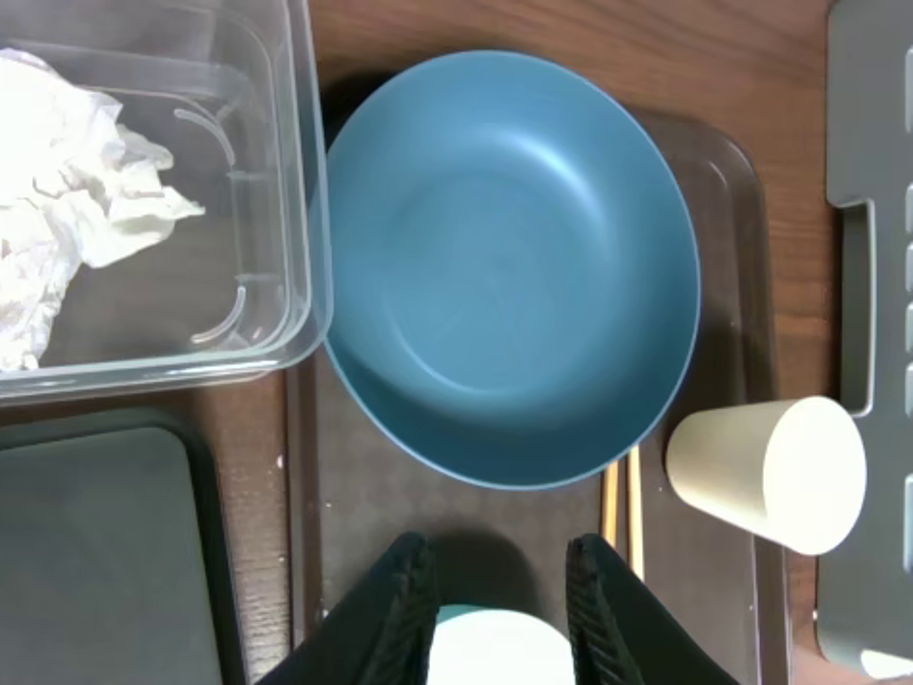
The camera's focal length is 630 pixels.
Can you tell me the distance from the gripper's fingers to the blue plate near <513, 336>, in inches? Roughly is fine.
9 inches

Can you tell me the distance from the gripper's fingers to the white tissue near <22, 190>, in inches? Roughly is fine.
9 inches

